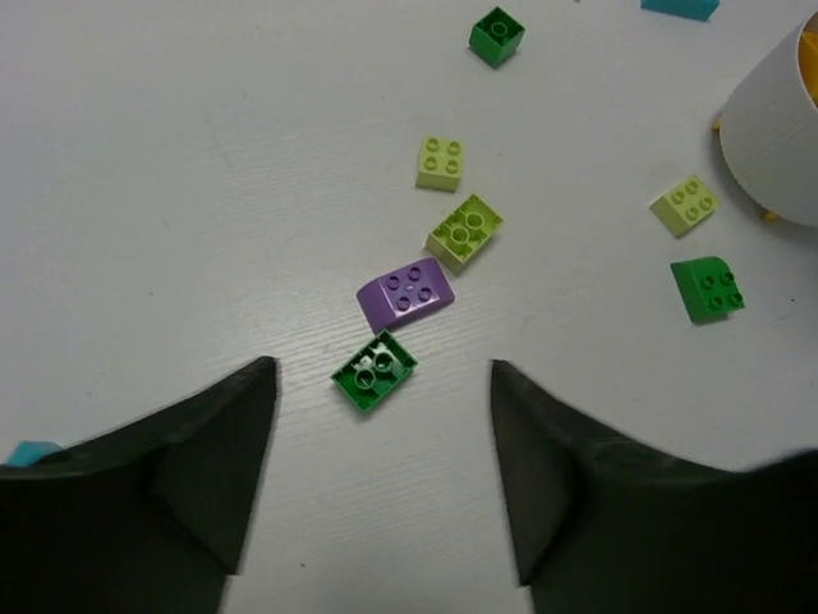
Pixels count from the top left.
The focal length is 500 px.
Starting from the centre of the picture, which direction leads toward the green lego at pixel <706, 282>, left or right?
right
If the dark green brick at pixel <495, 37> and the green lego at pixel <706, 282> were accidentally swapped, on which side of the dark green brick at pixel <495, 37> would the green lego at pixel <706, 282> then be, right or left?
left
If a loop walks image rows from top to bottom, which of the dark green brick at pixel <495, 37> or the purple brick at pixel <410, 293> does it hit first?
the dark green brick
